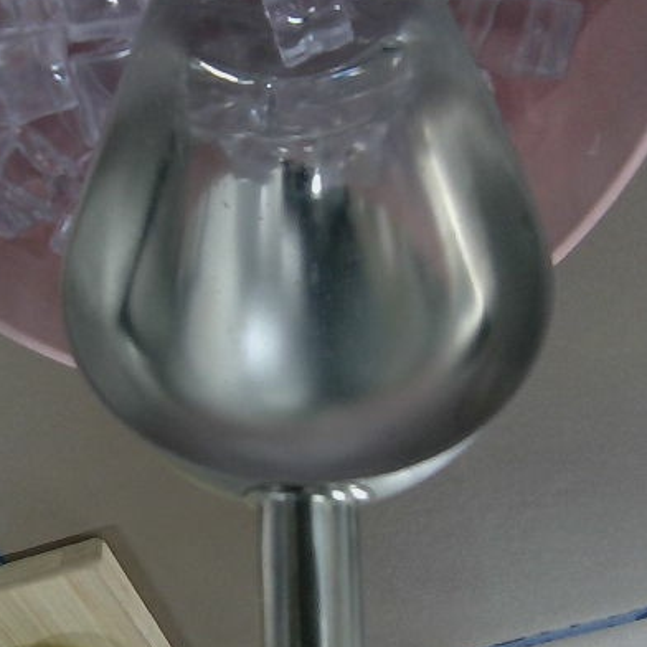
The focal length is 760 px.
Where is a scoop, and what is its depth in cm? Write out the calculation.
Position in the image: (306, 291)
Opposite edges: (78, 363), (530, 363)
Span in pixels = 530 - 78 = 452 px
Real span ≈ 7.2 cm
Depth = focal length · real span / span in pixels = 760 · 7.2 / 452 = 12.1 cm
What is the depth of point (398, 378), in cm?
11.2
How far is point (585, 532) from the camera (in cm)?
41.0
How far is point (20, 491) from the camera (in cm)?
36.3
